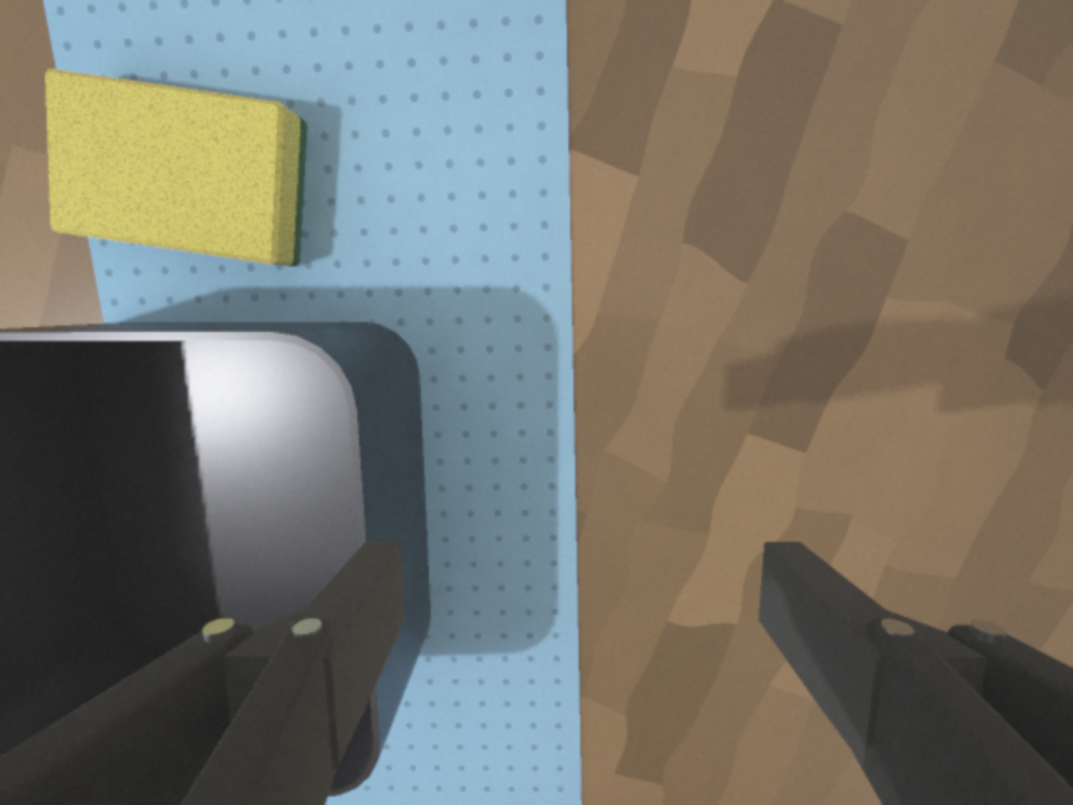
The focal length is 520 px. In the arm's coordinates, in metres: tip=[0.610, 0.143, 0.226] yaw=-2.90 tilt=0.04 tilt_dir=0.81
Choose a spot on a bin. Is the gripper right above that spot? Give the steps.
Bin: pixel (196, 498)
Spot straight below the gripper: (568, 433)
Gap right in the picture ≈ -0.204 m
Gap up in the picture ≈ -0.036 m
Picture right, in the arm's axes = (cos(yaw), sin(yaw)) = (cos(-2.90), sin(-2.90)) = (-0.971, -0.239)
Picture up, in the arm's axes = (-sin(yaw), cos(yaw)) = (0.239, -0.971)
Move = gap right * picture right + gap up * picture up = -0.204 * (-0.971, -0.239) + (-0.036) * (0.239, -0.971) = (0.189, 0.084) m
New position = tip + move = (0.610, 0.143) + (0.189, 0.084) = (0.799, 0.227) m
Distance to move = sqrt(0.189^2 + 0.084^2) = 0.207 m
Lined up (within 0.02 m)? 0.207 >= 0.02, so no
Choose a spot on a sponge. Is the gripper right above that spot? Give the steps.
Sponge: pixel (175, 168)
Spot straight below the gripper: (568, 433)
Gap right in the picture ≈ -0.177 m
Gap up in the picture ≈ 0.128 m
Picture right, in the arm's axes = (cos(yaw), sin(yaw)) = (cos(-2.90), sin(-2.90)) = (-0.971, -0.239)
Picture up, in the arm's axes = (-sin(yaw), cos(yaw)) = (0.239, -0.971)
Move = gap right * picture right + gap up * picture up = -0.177 * (-0.971, -0.239) + 0.128 * (0.239, -0.971) = (0.202, -0.082) m
New position = tip + move = (0.610, 0.143) + (0.202, -0.082) = (0.812, 0.061) m
Distance to move = sqrt(0.202^2 + (-0.082)^2) = 0.218 m
Lined up (within 0.02 m)? 0.218 >= 0.02, so no
